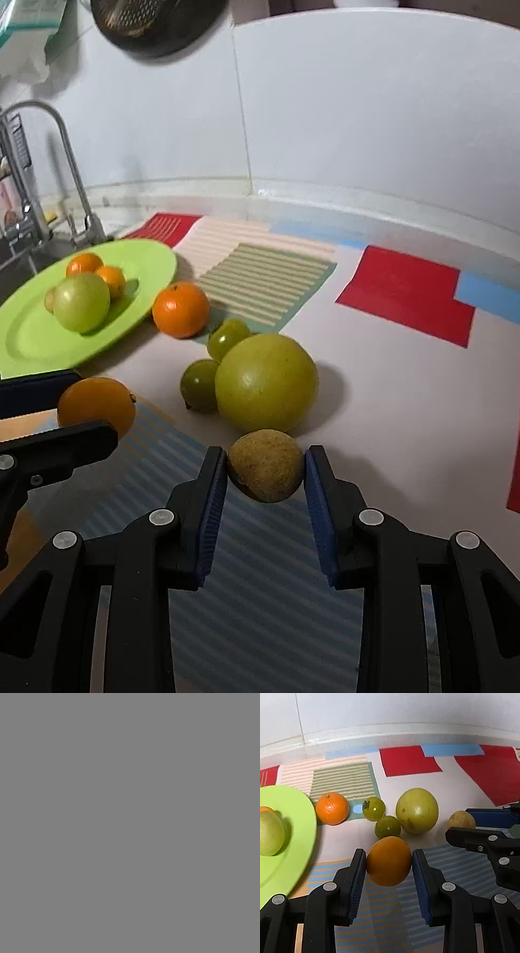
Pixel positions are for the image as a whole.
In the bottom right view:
<question>Determine the distance from the tangerine @ (332, 808) to the green apple @ (265, 833). No need to be exact.</question>
<answer>roughly 3in</answer>
<question>At what distance from the camera does the tangerine @ (332, 808) appear? No need to be exact.</question>
<answer>roughly 8in</answer>
